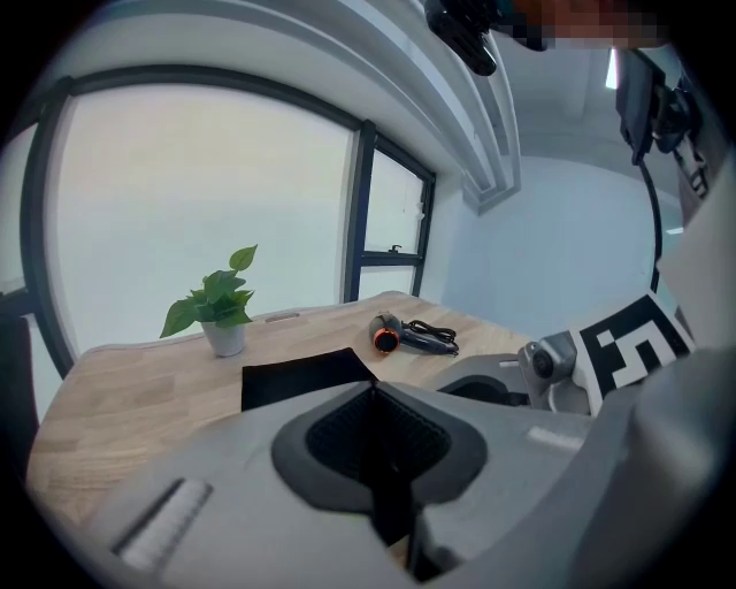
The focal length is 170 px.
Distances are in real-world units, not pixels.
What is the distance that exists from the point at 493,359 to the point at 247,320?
37.9 centimetres

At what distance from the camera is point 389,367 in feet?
1.253

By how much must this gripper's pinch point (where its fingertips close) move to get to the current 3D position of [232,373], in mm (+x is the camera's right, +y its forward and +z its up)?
(-289, 175, -103)

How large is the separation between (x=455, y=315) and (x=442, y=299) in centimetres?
99.7

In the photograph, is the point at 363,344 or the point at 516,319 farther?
the point at 516,319

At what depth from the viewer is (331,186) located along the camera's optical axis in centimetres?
89.5

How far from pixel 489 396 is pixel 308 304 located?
3.420ft

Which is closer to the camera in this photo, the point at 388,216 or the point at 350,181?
the point at 350,181

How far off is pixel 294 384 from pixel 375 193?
1181mm

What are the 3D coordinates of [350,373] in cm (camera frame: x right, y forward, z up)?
(-4.1, 34.3, -15.9)

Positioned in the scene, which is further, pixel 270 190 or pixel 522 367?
pixel 270 190

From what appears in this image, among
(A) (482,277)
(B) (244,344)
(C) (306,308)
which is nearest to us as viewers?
(B) (244,344)

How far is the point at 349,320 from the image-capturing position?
596 mm

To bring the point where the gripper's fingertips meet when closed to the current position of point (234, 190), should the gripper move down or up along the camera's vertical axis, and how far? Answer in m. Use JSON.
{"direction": "up", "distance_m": 0.524}

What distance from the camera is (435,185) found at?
1.434 m

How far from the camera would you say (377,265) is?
126.2 cm

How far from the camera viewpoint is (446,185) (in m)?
1.372

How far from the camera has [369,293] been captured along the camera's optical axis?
52.02 inches

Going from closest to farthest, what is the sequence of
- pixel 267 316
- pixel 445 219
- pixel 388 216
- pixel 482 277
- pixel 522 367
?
pixel 522 367, pixel 267 316, pixel 388 216, pixel 445 219, pixel 482 277

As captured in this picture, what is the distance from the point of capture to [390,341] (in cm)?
37.9

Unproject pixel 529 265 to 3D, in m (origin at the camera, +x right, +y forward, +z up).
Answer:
(1.839, 1.564, 0.369)

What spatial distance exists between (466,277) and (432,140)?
162.0cm

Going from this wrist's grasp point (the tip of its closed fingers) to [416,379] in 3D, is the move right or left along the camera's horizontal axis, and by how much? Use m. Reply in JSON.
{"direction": "right", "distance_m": 0.094}

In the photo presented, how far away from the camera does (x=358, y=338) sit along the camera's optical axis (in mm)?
488

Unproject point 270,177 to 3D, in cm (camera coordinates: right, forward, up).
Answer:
(-46.9, 66.4, 56.8)

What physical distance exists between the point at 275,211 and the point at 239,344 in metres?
0.680

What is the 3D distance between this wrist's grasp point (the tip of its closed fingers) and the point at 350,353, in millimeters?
315
